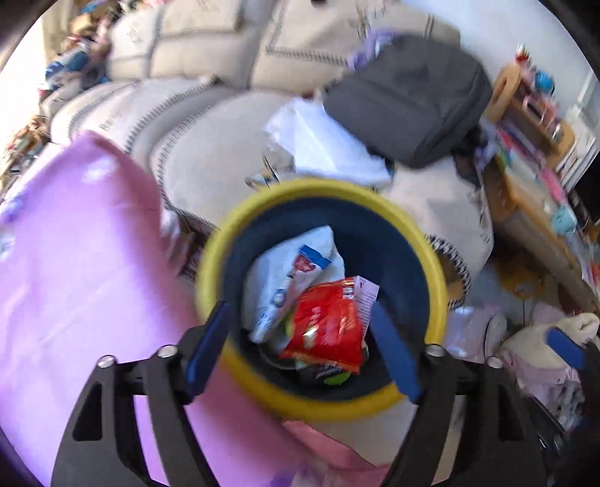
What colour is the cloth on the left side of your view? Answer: Pinkish purple
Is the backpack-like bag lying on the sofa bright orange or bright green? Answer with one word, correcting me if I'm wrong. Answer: Grey
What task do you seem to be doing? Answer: I seem to be putting trash into a bin.
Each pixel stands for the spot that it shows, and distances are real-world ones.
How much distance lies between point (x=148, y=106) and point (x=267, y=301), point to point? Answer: I'd say 0.873m.
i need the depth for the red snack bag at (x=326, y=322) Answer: That's 0.214m.
